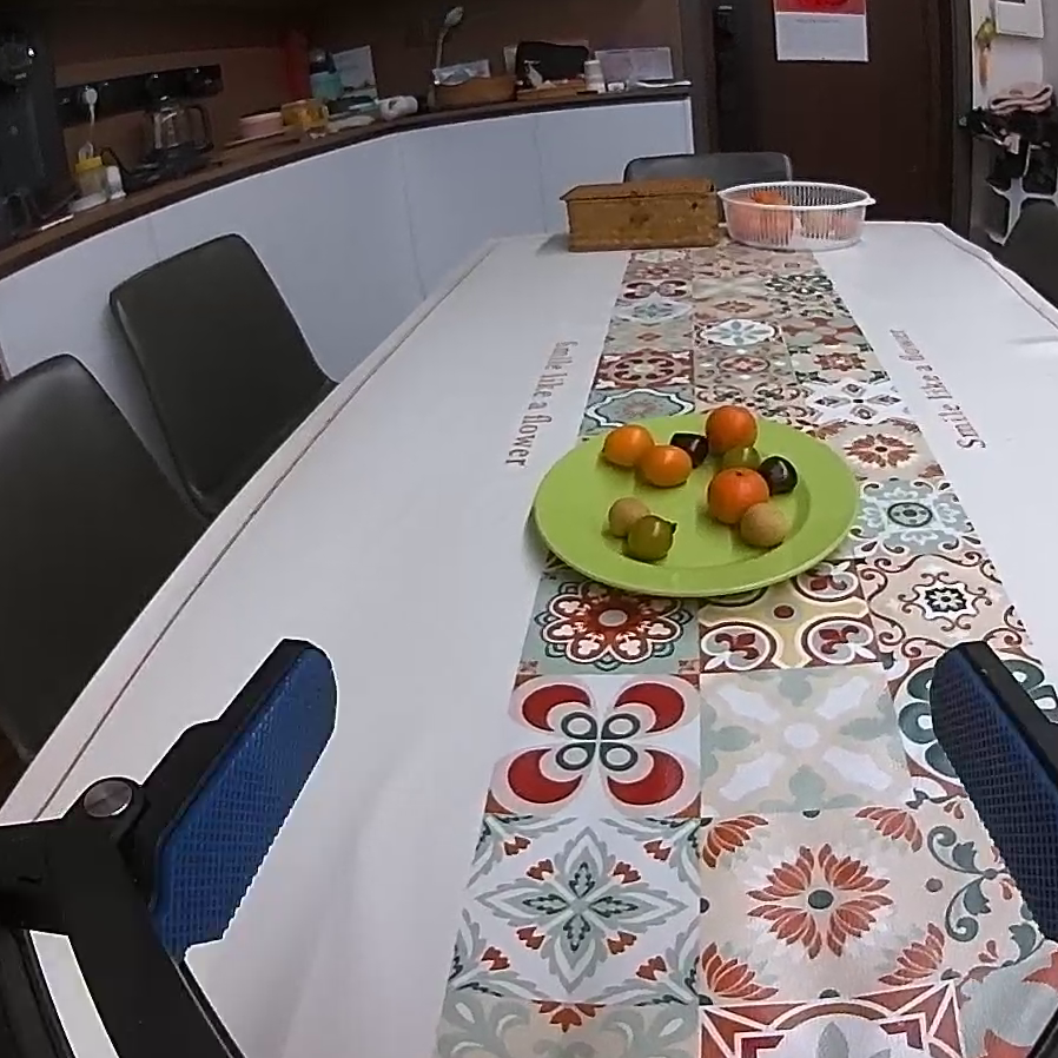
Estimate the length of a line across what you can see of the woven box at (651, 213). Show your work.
Physical span ≈ 25.2 cm
Edges: (567, 217), (717, 211)
Apparent span = √((717 − 567)² + (217 − 211)²) = 150 px
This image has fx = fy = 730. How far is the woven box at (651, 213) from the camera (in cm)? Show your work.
Distance from the camera = focal length × physical span / apparent span = 730 × 25.2 / 150 = 122.6 cm
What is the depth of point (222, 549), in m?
0.501
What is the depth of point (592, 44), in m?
2.105
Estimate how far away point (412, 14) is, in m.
2.064
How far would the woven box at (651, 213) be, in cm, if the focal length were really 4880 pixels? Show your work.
Distance from the camera = focal length × physical span / apparent span = 4880 × 25.2 / 150 = 819.8 cm
